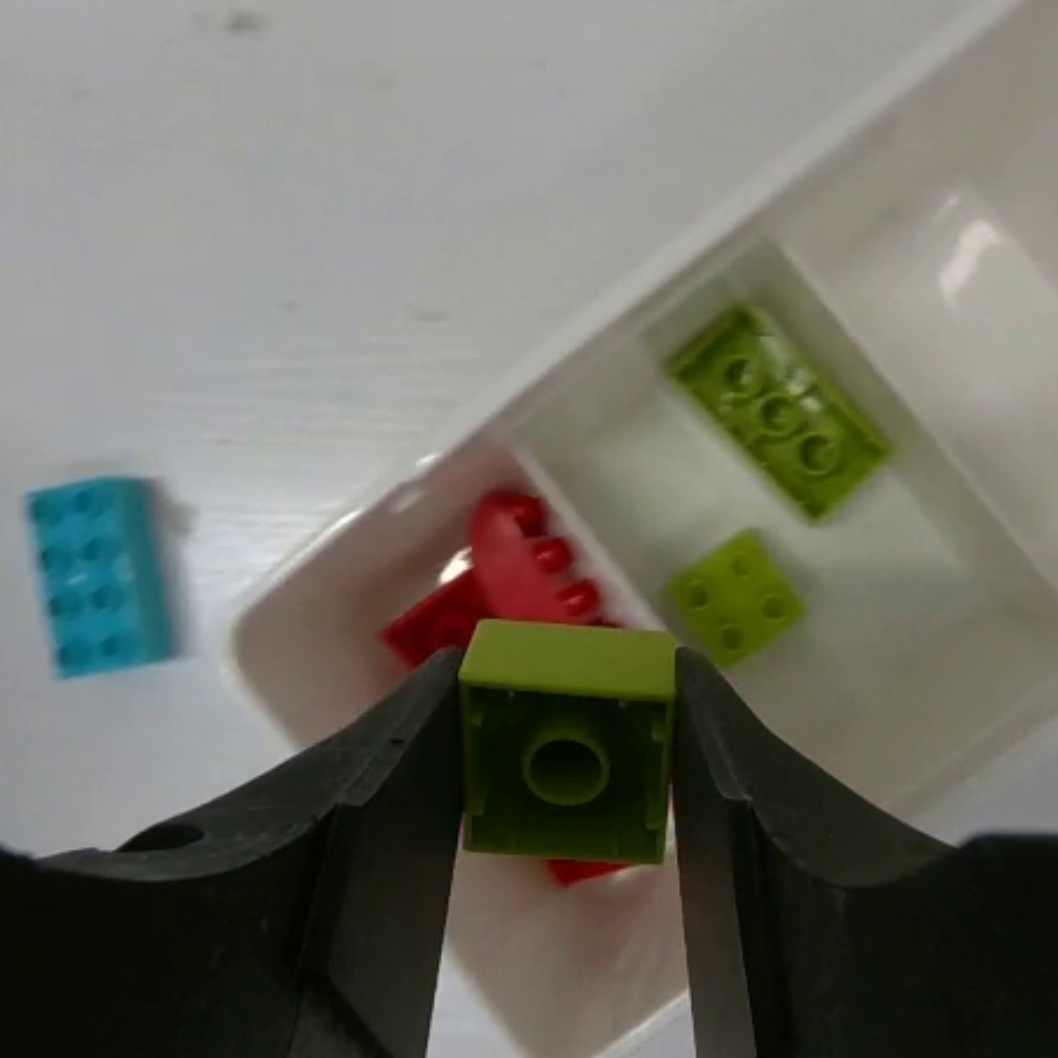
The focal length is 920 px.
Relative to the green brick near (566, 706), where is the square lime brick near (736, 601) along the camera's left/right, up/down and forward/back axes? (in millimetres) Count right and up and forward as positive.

45, 8, 144

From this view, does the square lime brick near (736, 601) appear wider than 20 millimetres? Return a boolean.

true

